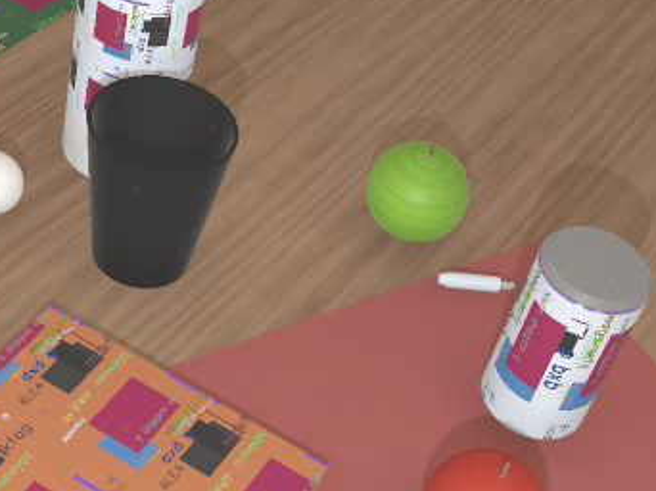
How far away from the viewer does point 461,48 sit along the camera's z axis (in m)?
1.160

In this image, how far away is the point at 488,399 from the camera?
88.3cm

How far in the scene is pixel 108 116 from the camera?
87.6cm

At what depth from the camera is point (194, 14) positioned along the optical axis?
893 mm

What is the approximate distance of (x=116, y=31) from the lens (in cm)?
88.2

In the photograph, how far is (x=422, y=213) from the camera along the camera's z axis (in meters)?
0.946

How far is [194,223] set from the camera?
2.855 feet

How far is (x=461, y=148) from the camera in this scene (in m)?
1.070

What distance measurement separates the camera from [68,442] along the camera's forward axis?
79.1 centimetres
